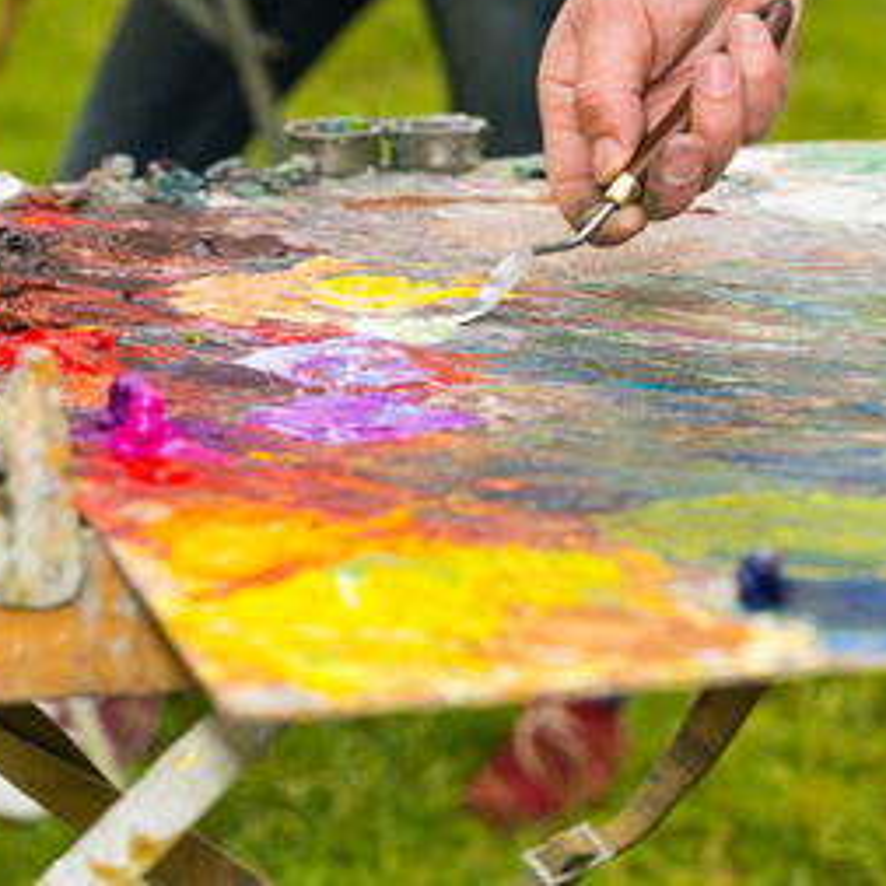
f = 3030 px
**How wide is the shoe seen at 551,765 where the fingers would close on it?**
about 0.11 m

